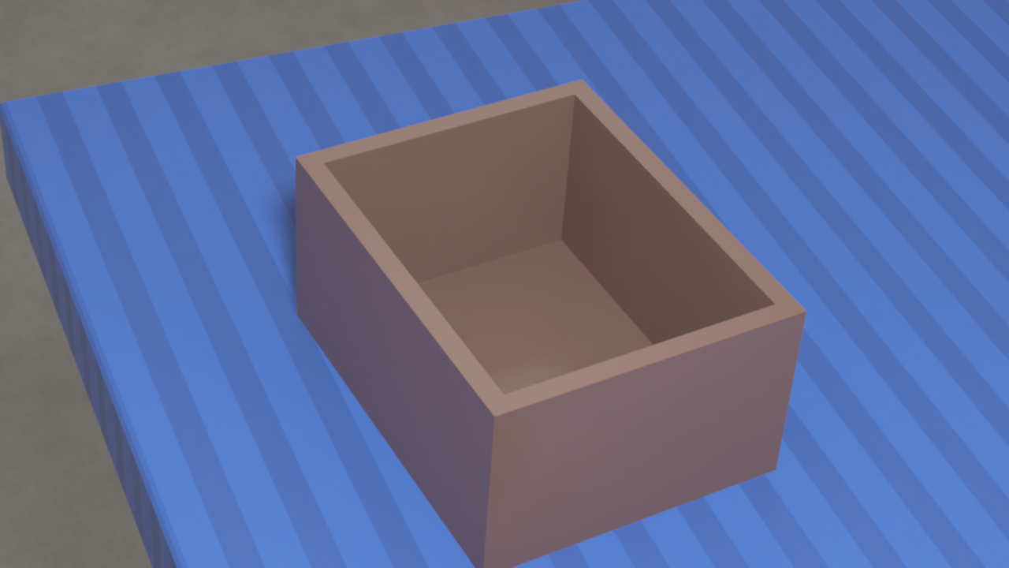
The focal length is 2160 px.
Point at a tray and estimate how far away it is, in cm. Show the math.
Pixel: (535, 302)
Endpoints: (475, 108), (629, 524)
Span in pixels = √((629 - 475)² + (524 - 108)²) = 444 px
Real span ≈ 11.1 cm
Distance = focal length × real span / span in pixels = 2160 × 11.1 / 444 = 54.0 cm
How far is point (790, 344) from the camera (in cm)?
48.4
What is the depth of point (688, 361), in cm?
46.9
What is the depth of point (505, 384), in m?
0.52
